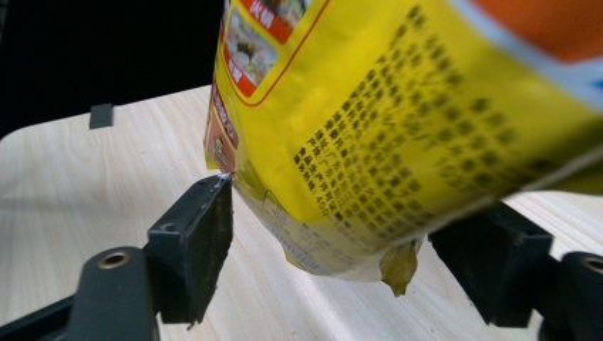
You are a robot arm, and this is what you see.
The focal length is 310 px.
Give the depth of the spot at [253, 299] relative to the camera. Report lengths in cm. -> 18.7 cm
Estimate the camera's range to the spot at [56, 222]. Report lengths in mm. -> 225 mm
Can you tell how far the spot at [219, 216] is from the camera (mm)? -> 85 mm
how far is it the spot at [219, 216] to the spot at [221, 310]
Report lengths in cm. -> 12.1 cm
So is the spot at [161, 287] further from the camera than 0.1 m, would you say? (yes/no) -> no
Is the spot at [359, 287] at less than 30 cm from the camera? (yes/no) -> yes
